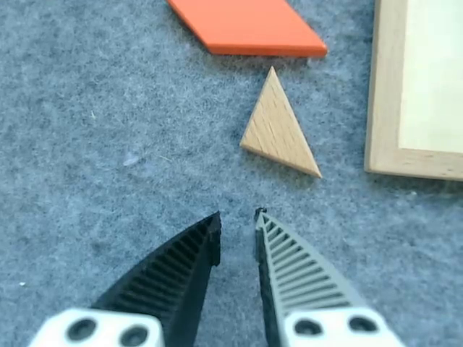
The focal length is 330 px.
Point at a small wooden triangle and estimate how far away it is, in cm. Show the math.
Location: (279, 129)
Opposite edges: (241, 146), (297, 121)
Apparent size = sqrt((297 - 241)^2 + (146 - 121)^2) = 61 px
Physical size ≈ 2.4 cm
Distance = focal length * physical size / apparent size = 330 * 2.4 / 61 = 13.0 cm
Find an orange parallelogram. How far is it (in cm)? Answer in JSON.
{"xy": [246, 25], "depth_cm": 13.3}
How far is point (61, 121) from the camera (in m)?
0.15
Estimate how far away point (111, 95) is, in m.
0.15
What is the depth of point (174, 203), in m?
0.14
